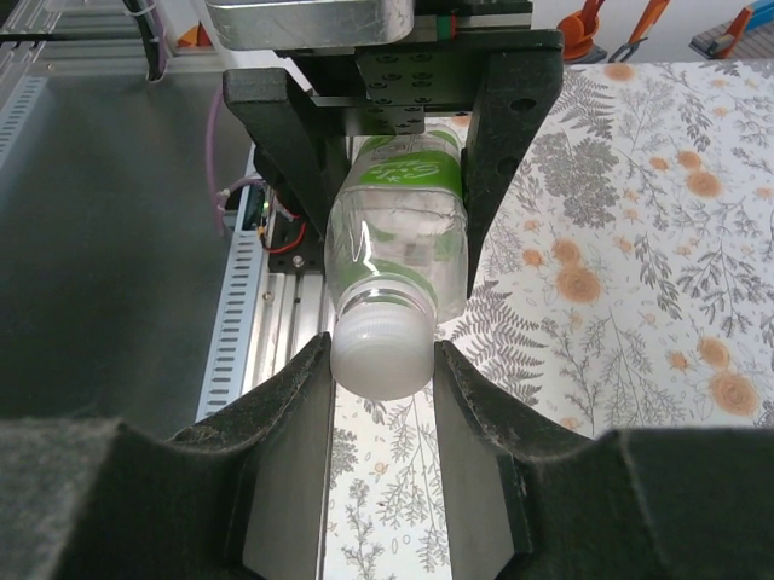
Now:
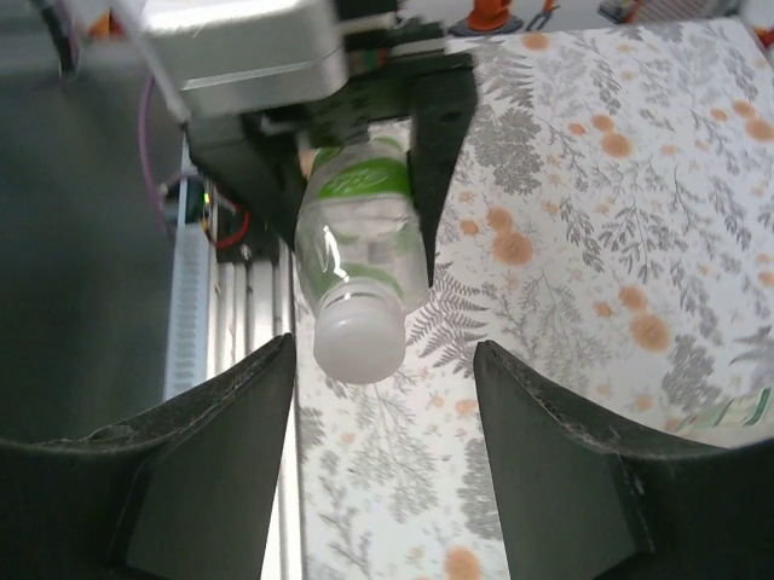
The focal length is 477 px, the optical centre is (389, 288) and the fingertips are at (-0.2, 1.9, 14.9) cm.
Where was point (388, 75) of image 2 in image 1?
[459, 47]
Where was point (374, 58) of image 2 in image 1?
[446, 25]
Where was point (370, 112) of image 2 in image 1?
[431, 95]
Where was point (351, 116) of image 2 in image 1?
[409, 97]
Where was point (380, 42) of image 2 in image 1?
[455, 7]
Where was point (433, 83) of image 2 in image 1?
[509, 62]
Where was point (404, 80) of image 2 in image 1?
[477, 54]
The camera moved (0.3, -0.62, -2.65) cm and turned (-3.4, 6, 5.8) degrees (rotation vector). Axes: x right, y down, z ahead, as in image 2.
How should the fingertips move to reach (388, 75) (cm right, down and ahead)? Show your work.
In image 1: (459, 47)
Lens distortion: small
Without the rotation = (459, 47) rotated by (3.4, -6, -5.8) degrees = (383, 9)
Disparity in y = 9 − 75 = -66 px
Pixels from centre = 9 − 288 = -279 px
Depth = (focal length × move down − pixels from centre × move ahead) ÷ disparity = (477 × (-0.62) − (-279) × (-2.65)) ÷ (-66) = (-295.74 − 739.35) ÷ (-66) = -1035.09 ÷ (-66) = 15.7 cm
Right of the camera = (x − centre x) × depth ÷ focal length = (388 − 389) × 15.7 ÷ 477 = 0.0 cm
Down from the camera = (y − centre y) × depth ÷ focal length = (75 − 288) × 15.7 ÷ 477 = -7.0 cm
From the fingertips = (right, down, depth) − fingertips = (0.0, -7.0, 15.7) − (-0.2, 1.9, 14.9) = (0.2, -8.9, 0.8) cm
If I closed now, would that point be between the fingertips? no
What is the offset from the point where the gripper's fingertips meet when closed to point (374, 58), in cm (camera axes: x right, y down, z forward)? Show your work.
In image 1: (446, 25)
Lens distortion: small
Without the rotation = (446, 25) rotated by (3.4, -6, -5.8) degrees = (368, -14)
Disparity in y = -14 − 58 = -72 px
Pixels from centre = -14 − 288 = -302 px
Depth = (focal length × move down − pixels from centre × move ahead) ÷ disparity = (477 × (-0.62) − (-302) × (-2.65)) ÷ (-72) = (-295.74 − 800.3) ÷ (-72) = -1096.04 ÷ (-72) = 15.2 cm
Right of the camera = (x − centre x) × depth ÷ focal length = (374 − 389) × 15.2 ÷ 477 = -0.5 cm
Down from the camera = (y − centre y) × depth ÷ focal length = (58 − 288) × 15.2 ÷ 477 = -7.3 cm
From the fingertips = (right, down, depth) − fingertips = (-0.5, -7.3, 15.2) − (-0.2, 1.9, 14.9) = (-0.3, -9.2, 0.3) cm
If I closed now, would that point be between the fingertips? no
